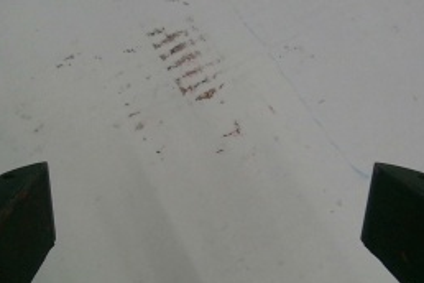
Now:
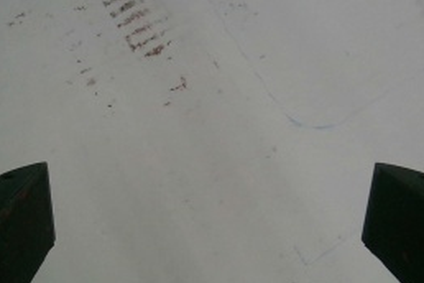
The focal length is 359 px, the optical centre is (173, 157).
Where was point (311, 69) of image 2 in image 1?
[376, 116]
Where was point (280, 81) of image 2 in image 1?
[342, 128]
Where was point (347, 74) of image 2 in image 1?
[416, 121]
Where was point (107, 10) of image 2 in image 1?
[157, 53]
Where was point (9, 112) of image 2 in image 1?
[53, 157]
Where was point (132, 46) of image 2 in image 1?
[182, 89]
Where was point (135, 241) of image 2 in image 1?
out of view
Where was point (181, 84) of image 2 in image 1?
[235, 130]
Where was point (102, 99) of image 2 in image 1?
[151, 145]
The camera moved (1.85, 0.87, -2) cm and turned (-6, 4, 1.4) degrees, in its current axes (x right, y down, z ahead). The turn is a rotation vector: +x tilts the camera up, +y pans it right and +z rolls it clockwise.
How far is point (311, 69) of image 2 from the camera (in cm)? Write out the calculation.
In image 1: (376, 116)
Lens distortion: small
Corrected for the turn = (376, 116) rotated by (6, -4, -1.4) degrees = (346, 75)
Disparity in x = 346 - 311 = 35 px
Pixels from centre = 346 - 173 = 173 px
Depth = (focal length · move right - pixels from centre · move ahead) / disparity = (359 · 1.85 - 173 · (-2)) / 35 = (664.15 - (-346)) / 35 = 1010.15 / 35 = 28.9 cm
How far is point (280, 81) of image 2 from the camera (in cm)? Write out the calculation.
In image 1: (342, 128)
Lens distortion: small
Corrected for the turn = (342, 128) rotated by (6, -4, -1.4) degrees = (313, 87)
Disparity in x = 313 - 280 = 33 px
Pixels from centre = 313 - 173 = 140 px
Depth = (focal length · move right - pixels from centre · move ahead) / disparity = (359 · 1.85 - 140 · (-2)) / 33 = (664.15 - (-280)) / 33 = 944.15 / 33 = 28.6 cm
